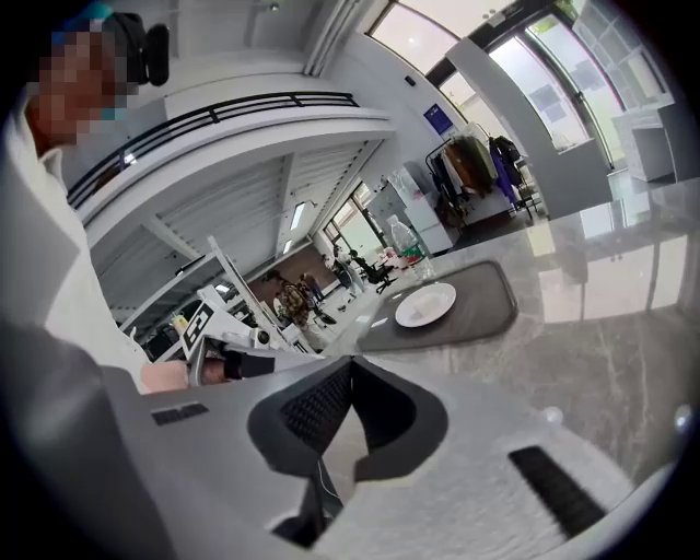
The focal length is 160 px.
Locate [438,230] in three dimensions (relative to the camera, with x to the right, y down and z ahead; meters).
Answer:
(1.474, -0.737, 2.582)

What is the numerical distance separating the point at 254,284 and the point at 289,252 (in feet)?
4.910

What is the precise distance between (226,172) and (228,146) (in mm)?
275

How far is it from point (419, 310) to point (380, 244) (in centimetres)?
428.4

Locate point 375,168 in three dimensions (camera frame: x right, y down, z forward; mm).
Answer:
(531, -2316, 3283)

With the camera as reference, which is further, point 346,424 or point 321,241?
point 321,241

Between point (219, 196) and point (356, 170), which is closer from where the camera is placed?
point (219, 196)

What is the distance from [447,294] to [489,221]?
2.846 metres

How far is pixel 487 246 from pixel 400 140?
10.673ft

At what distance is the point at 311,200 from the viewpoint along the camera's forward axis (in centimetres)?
392.3

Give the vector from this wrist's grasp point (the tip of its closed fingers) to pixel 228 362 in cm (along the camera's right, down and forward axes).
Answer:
(-11.4, 3.4, 2.1)

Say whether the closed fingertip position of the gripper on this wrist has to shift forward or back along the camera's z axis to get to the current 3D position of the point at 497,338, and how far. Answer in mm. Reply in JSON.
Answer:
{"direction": "forward", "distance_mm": 79}

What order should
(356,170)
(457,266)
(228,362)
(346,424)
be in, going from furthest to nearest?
(356,170)
(457,266)
(346,424)
(228,362)

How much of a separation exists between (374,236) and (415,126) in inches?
109.91

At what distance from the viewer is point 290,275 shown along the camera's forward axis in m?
4.521

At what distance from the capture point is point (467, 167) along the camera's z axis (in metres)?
1.804

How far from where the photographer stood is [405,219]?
301.4 centimetres

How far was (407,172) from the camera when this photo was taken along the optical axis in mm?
2490

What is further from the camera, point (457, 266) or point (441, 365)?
point (457, 266)

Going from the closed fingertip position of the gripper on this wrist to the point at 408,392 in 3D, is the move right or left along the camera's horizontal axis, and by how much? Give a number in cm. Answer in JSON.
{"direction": "right", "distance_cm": 3.2}

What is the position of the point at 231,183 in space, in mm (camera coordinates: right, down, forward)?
(-1657, -1242, 1804)

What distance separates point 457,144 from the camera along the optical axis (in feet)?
5.777

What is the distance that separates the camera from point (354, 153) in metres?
3.199

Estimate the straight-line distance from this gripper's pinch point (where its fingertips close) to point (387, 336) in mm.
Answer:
298

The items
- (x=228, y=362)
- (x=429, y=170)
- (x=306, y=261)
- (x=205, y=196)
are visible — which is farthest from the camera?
(x=306, y=261)

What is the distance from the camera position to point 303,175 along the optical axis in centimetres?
287.9

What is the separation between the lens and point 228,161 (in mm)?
1212
